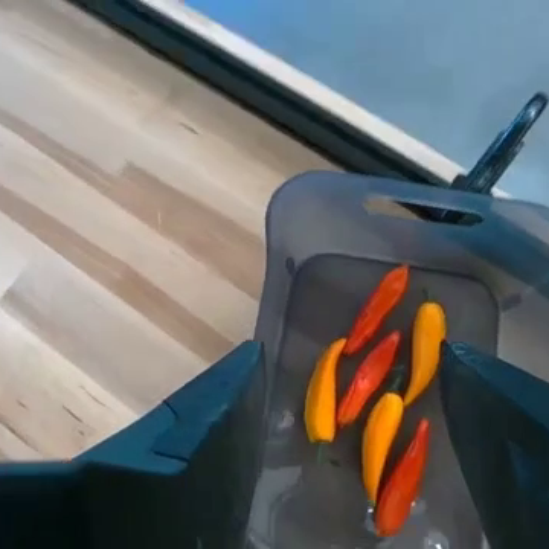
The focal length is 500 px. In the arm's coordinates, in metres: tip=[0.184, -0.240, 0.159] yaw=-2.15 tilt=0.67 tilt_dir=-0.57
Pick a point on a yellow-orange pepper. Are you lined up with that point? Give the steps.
Yellow-orange pepper: at (322, 391)
Spot straight below the gripper: (338, 400)
Error right in the picture: about -0.009 m
Error up in the picture: about 0.005 m
Picture right, in the arm's axes = (cos(yaw), sin(yaw)) = (cos(-2.15), sin(-2.15)) = (-0.547, -0.837)
Picture up, in the arm's axes = (-sin(yaw), cos(yaw)) = (0.837, -0.547)
Move = error right * picture right + error up * picture up = -0.009 * (-0.547, -0.837) + 0.005 * (0.837, -0.547) = (0.009, 0.005) m
Goal = tip + move = (0.184, -0.240) + (0.009, 0.005) = (0.193, -0.235) m
Length of the move = sqrt(0.009^2 + 0.005^2) = 0.010 m
Lined up (within 0.02 m)? 0.010 < 0.02, so yes
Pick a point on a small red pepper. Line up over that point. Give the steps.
Small red pepper: at (400, 493)
Spot straight below the gripper: (338, 400)
Error right in the picture: about 0.030 m
Error up in the picture: about -0.045 m
Picture right, in the arm's axes = (cos(yaw), sin(yaw)) = (cos(-2.15), sin(-2.15)) = (-0.547, -0.837)
Picture up, in the arm's axes = (-sin(yaw), cos(yaw)) = (0.837, -0.547)
Move = error right * picture right + error up * picture up = 0.030 * (-0.547, -0.837) + (-0.045) * (0.837, -0.547) = (-0.054, 0.000) m
Goal = tip + move = (0.184, -0.240) + (-0.054, 0.000) = (0.130, -0.240) m
Length of the move = sqrt((-0.054)^2 + 0.000^2) = 0.054 m
Already lined up (within 0.02 m)? 0.054 >= 0.02, so no
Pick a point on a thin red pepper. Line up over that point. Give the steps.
Thin red pepper: at (389, 290)
Spot straight below the gripper: (338, 400)
Error right in the picture: about 0.028 m
Error up in the picture: about 0.059 m
Picture right, in the arm's axes = (cos(yaw), sin(yaw)) = (cos(-2.15), sin(-2.15)) = (-0.547, -0.837)
Picture up, in the arm's axes = (-sin(yaw), cos(yaw)) = (0.837, -0.547)
Move = error right * picture right + error up * picture up = 0.028 * (-0.547, -0.837) + 0.059 * (0.837, -0.547) = (0.034, -0.056) m
Goal = tip + move = (0.184, -0.240) + (0.034, -0.056) = (0.218, -0.296) m
Length of the move = sqrt(0.034^2 + (-0.056)^2) = 0.066 m
Already lined up (within 0.02 m)? 0.066 >= 0.02, so no
